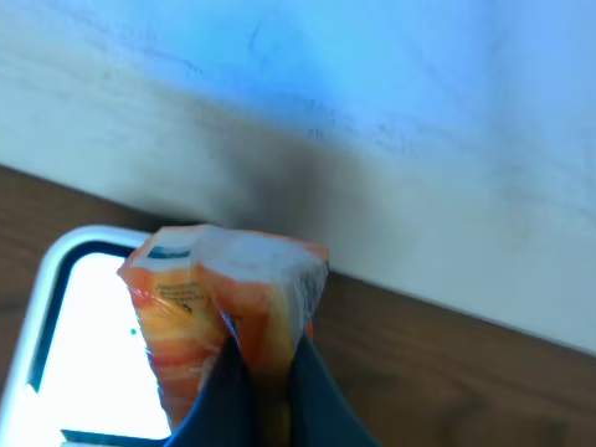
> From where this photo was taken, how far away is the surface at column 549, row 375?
The surface at column 549, row 375 sits about 0.349 m away.
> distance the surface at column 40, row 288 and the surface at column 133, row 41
roughly 0.110 m
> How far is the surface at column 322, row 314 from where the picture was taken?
It's roughly 0.295 m from the lens.
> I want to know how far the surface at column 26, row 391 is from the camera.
Close to 0.148 m.
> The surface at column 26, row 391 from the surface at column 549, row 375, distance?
Just about 0.375 m.
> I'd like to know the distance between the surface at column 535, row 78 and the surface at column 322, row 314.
Looks like 0.198 m.
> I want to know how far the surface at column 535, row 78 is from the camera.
Approximately 0.150 m.
